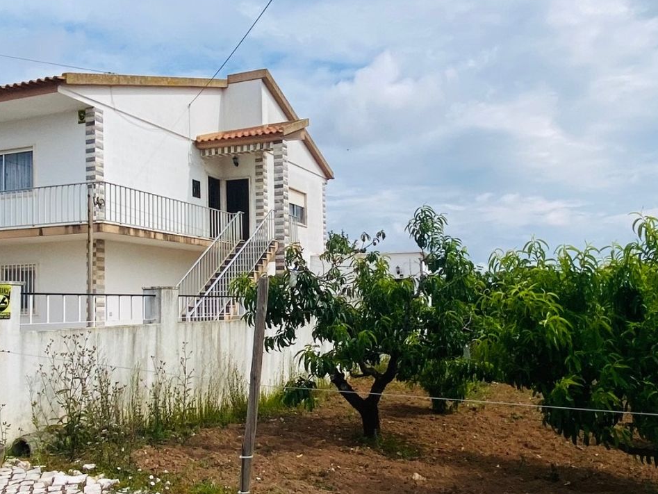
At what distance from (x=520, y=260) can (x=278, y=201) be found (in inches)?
444

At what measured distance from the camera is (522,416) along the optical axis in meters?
9.95

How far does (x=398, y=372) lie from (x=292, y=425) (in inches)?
74.8

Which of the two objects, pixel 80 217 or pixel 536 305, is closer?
pixel 536 305

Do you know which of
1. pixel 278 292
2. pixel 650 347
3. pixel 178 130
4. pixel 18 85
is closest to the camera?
pixel 650 347

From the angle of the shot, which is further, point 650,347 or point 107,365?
point 107,365

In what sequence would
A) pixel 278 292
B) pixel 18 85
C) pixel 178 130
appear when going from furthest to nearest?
pixel 178 130 → pixel 18 85 → pixel 278 292

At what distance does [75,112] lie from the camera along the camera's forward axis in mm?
14903

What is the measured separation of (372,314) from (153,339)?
295 centimetres

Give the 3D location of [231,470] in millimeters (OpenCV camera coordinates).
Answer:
(-972, 2233, 6584)

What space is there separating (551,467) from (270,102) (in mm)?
14971

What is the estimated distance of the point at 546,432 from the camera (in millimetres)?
8672

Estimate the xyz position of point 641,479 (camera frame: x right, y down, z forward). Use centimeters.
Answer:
(295, 220, 630)

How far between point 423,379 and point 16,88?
11039 mm

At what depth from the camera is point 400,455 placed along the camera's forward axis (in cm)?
751

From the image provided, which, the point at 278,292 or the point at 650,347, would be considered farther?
the point at 278,292

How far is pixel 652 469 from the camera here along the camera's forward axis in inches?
265

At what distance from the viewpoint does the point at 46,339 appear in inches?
300

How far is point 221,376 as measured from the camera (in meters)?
9.67

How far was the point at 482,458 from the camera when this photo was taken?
24.0ft

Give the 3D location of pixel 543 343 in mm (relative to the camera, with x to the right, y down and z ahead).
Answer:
(1895, 866, 5972)

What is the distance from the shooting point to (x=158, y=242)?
15.6 meters

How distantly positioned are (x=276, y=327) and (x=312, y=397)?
100cm
